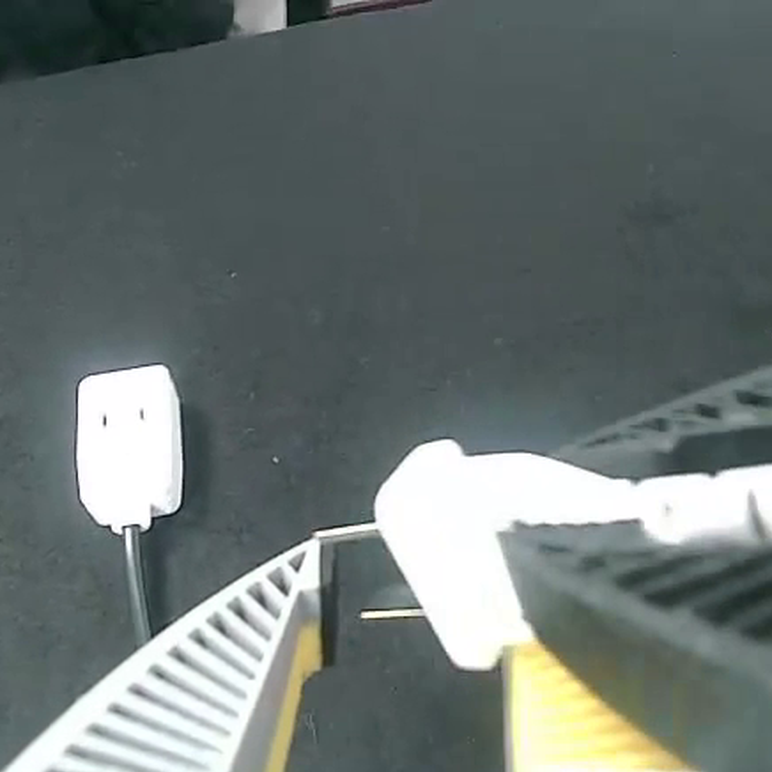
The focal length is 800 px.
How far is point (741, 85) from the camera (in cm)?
41.3
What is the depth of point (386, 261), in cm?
34.3
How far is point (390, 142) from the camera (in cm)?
39.2
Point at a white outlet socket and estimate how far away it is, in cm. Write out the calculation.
Location: (128, 441)
Edges: (82, 504), (181, 504)
Apparent size = 181 − 82 = 99 px
True size ≈ 3.1 cm
Distance from the camera = focal length × true size / apparent size = 800 × 3.1 / 99 = 25.1 cm
